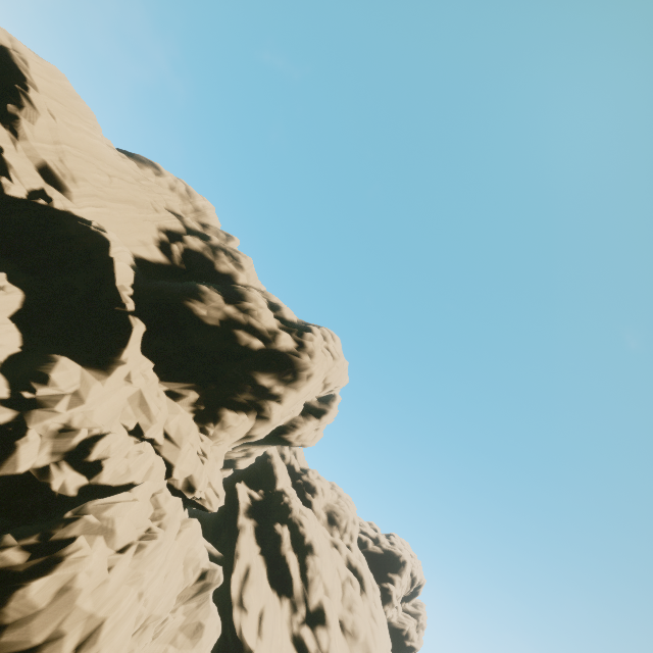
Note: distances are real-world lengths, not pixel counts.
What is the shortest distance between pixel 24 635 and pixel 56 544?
96.0 inches

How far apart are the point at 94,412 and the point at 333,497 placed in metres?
44.5

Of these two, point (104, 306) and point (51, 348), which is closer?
point (51, 348)

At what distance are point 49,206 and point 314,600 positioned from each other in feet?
127

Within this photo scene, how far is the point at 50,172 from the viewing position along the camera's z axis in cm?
2052

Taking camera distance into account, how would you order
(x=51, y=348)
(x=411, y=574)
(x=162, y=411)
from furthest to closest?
1. (x=411, y=574)
2. (x=162, y=411)
3. (x=51, y=348)

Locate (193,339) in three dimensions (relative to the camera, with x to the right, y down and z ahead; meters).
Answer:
(-8.99, 0.86, 22.05)

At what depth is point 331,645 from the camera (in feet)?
95.6

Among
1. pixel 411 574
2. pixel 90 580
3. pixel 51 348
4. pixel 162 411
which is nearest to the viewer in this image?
pixel 90 580

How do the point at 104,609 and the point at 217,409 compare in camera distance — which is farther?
the point at 217,409

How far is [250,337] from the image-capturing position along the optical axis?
2331 centimetres

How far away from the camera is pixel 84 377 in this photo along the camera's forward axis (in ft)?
50.1

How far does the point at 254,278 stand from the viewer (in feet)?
111

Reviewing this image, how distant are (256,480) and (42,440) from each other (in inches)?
1382

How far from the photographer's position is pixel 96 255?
63.7ft

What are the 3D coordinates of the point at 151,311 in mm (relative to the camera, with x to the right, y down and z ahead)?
(-10911, -923, 20359)

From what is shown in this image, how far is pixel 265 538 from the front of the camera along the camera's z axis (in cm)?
3534

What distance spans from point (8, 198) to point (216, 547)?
1341 inches

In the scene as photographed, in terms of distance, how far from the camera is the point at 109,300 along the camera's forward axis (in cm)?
1870

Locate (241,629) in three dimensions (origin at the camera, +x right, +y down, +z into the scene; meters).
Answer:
(-6.34, 22.51, 24.30)

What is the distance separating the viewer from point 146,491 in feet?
46.0

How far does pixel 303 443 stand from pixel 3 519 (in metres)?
22.9

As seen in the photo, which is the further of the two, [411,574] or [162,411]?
[411,574]
